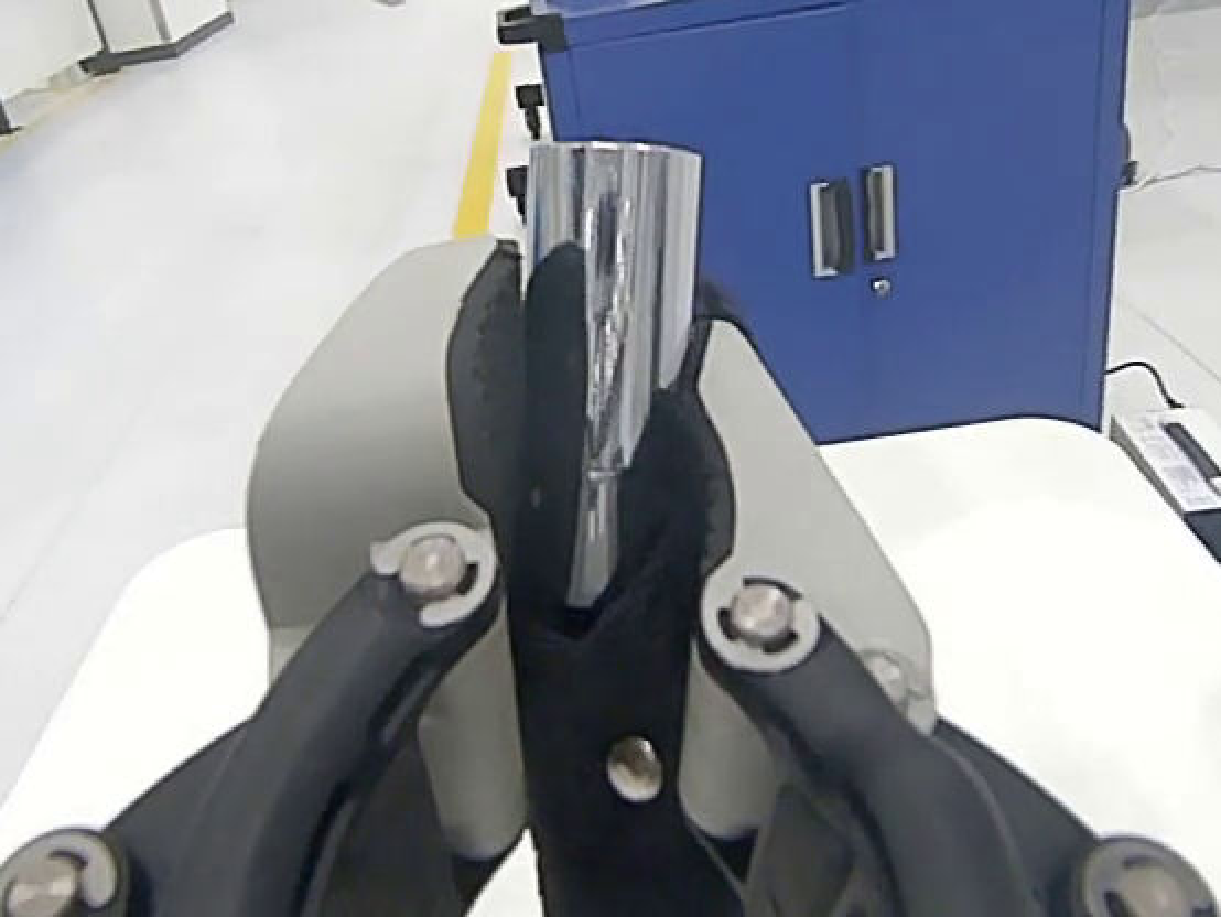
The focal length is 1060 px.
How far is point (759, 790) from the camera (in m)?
0.084
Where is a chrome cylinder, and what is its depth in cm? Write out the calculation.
Pixel: (616, 210)
Edges: (602, 592), (616, 143)
Size in pixels = sqrt((616 - 602)**2 + (592 - 143)**2) = 449 px
Actual size ~ 4.8 cm
Depth = focal length * actual size / size in pixels = 1060 * 4.8 / 449 = 11.3 cm
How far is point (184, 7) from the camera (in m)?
6.039
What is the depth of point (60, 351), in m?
2.602
